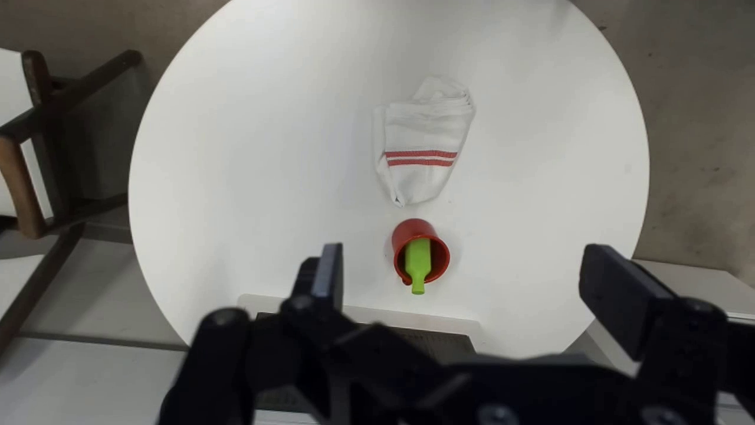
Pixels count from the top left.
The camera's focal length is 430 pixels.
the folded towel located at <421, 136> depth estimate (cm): 68
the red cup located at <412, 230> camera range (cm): 72
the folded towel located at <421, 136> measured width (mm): 182
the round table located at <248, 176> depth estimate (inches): 28
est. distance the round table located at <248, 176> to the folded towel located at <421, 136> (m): 0.29
